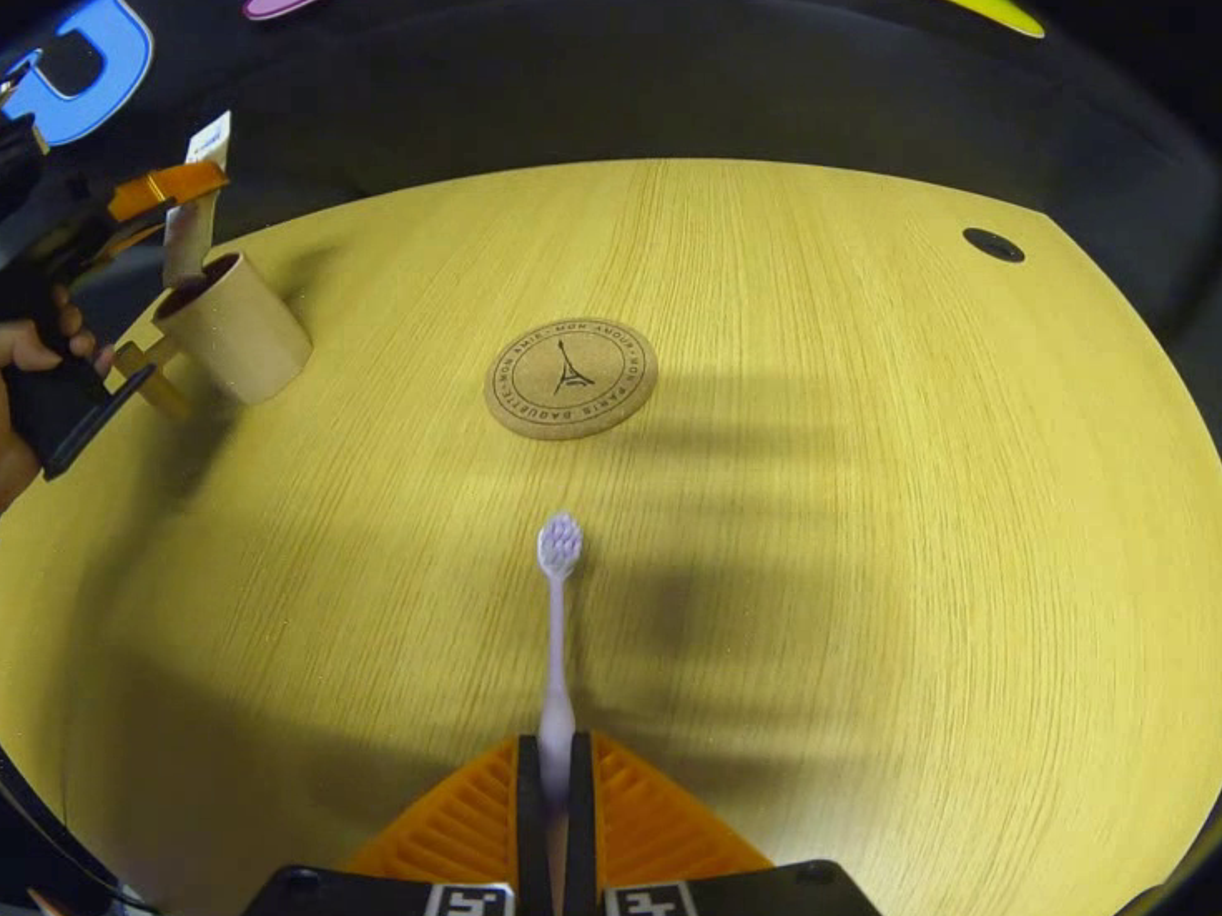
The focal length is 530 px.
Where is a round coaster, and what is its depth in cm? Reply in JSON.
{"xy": [571, 379], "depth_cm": 26.9}
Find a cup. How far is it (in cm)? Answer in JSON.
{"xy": [223, 318], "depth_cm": 27.7}
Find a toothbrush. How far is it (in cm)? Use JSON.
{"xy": [564, 534], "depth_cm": 20.6}
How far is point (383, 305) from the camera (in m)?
0.366
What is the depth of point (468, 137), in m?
0.402
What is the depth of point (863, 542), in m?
0.189
